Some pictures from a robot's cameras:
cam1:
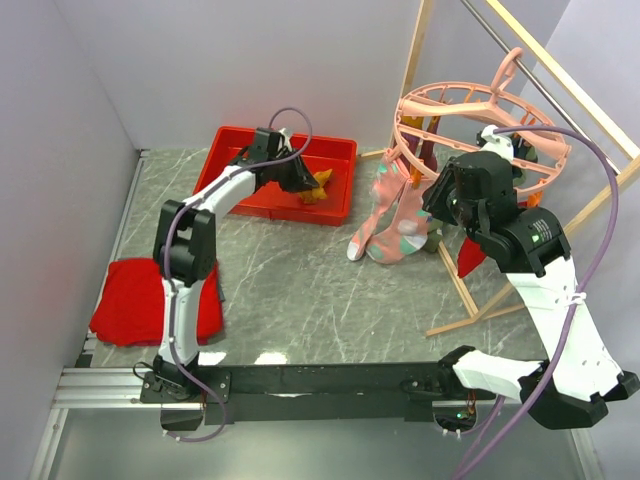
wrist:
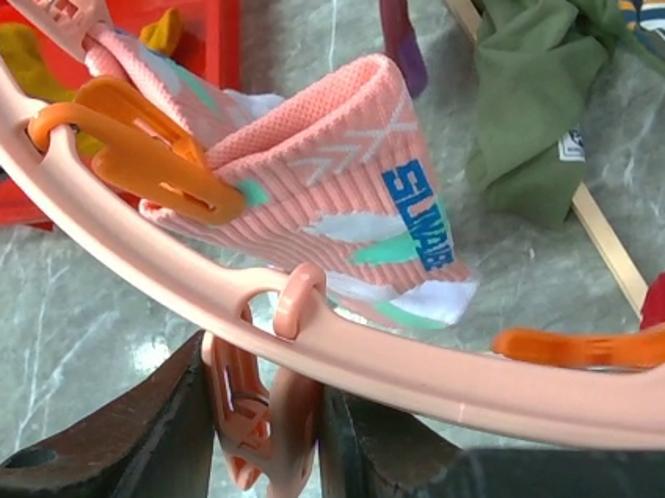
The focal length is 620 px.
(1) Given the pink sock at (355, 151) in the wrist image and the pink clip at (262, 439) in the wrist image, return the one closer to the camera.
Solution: The pink clip
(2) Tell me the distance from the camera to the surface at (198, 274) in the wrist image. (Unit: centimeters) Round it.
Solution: 10 cm
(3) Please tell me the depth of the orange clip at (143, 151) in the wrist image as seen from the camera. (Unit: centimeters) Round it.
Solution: 14 cm
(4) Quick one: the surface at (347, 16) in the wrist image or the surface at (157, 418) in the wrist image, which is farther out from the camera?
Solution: The surface at (347, 16) in the wrist image
